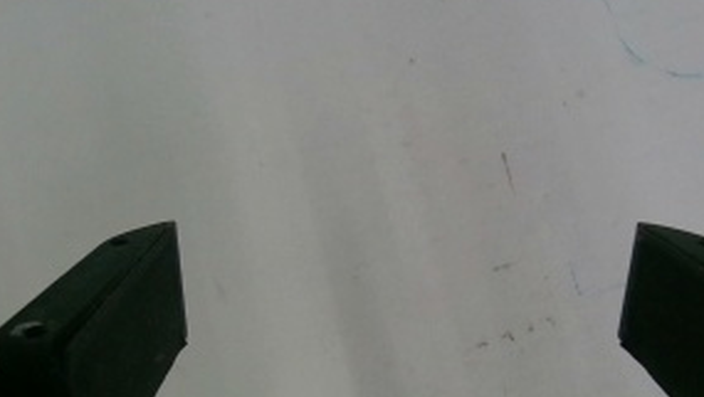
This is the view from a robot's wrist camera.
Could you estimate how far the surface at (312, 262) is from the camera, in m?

Approx. 0.211m

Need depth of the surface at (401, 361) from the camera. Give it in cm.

Approx. 20.8cm

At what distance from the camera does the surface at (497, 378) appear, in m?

Approx. 0.209m

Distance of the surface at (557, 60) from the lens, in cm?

Approx. 22.4cm

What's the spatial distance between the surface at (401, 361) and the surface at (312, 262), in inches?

Approx. 2.1in

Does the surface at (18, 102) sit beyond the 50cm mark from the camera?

No

